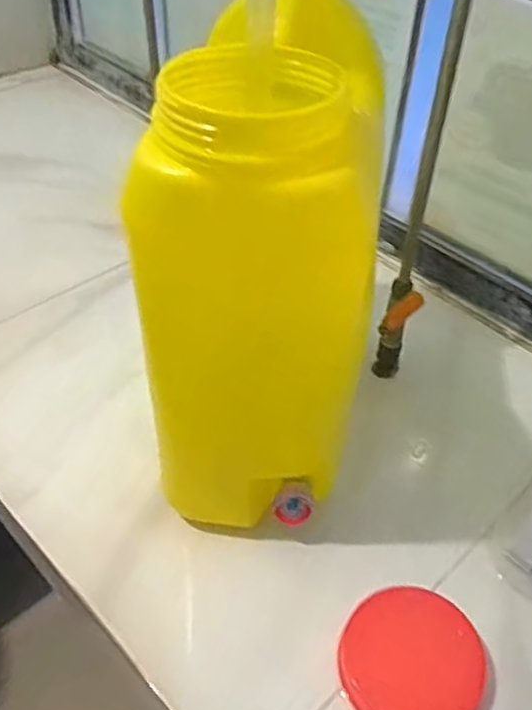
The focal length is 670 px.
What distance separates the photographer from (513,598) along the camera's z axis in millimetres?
617

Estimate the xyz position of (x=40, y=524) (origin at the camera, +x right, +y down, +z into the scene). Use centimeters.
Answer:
(-22.0, 16.6, 65.9)

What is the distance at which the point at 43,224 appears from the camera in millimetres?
1057

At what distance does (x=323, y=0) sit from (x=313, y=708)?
56.6 centimetres

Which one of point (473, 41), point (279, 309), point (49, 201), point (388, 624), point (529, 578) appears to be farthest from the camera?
point (49, 201)

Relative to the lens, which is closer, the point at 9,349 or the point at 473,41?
the point at 473,41

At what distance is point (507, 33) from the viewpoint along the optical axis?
0.693 m

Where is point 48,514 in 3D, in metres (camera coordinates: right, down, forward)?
(-0.215, 0.158, 0.669)

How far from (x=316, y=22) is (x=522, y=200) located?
1.232 feet

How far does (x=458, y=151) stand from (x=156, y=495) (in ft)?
1.714

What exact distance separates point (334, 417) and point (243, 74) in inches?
11.57

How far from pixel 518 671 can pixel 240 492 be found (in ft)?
0.943

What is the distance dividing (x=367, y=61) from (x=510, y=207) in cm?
32.2

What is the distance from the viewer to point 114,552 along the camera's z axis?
0.638 m

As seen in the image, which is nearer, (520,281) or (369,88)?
(369,88)

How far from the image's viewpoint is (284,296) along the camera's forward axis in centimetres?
49.1

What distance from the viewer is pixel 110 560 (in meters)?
0.634

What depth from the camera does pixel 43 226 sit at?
105.7 centimetres

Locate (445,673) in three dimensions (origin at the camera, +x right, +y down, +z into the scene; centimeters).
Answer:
(14.7, 26.1, 54.1)

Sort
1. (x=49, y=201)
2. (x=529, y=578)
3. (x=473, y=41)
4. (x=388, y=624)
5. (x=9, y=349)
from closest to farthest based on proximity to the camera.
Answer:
(x=388, y=624) → (x=529, y=578) → (x=473, y=41) → (x=9, y=349) → (x=49, y=201)

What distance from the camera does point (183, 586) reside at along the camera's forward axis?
632 mm

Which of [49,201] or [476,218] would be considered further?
[49,201]

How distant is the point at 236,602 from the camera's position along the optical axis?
2.053ft
